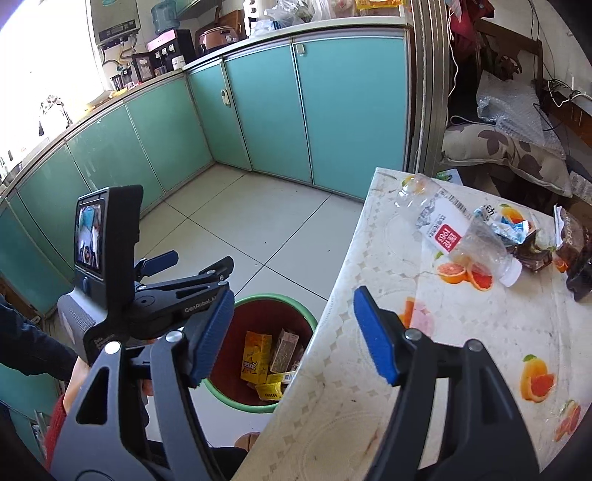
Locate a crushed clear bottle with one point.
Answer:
[455,231]

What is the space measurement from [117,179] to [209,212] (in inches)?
24.70

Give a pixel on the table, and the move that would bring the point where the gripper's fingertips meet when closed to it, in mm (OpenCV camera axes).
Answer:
[463,333], offset (157, 59, 25)

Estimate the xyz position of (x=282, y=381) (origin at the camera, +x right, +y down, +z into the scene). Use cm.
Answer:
(-2.7, 33.0, 42.3)

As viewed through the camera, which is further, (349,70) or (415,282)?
(349,70)

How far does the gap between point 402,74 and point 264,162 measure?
84.2 cm

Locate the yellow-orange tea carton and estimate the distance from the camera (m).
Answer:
(255,355), 0.481 m

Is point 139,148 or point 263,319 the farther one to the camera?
point 139,148

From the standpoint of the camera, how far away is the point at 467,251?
184 mm

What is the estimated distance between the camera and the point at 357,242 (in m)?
0.252

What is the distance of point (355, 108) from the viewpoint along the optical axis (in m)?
0.685

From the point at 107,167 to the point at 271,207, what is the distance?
979 millimetres

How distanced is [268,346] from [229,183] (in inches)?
39.98

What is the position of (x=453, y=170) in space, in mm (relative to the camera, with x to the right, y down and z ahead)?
(540, -210, 620)

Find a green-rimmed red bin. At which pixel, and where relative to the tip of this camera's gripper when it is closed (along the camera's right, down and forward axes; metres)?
[309, 322], offset (0.026, 0.129, 0.264)

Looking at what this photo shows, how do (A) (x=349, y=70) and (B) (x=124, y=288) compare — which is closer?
(B) (x=124, y=288)

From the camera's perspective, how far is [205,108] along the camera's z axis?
115.8cm

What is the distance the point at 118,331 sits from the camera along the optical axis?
97mm

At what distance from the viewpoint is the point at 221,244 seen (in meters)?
0.941

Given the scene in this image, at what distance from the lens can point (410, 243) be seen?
0.239 m

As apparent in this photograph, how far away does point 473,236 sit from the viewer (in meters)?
0.177
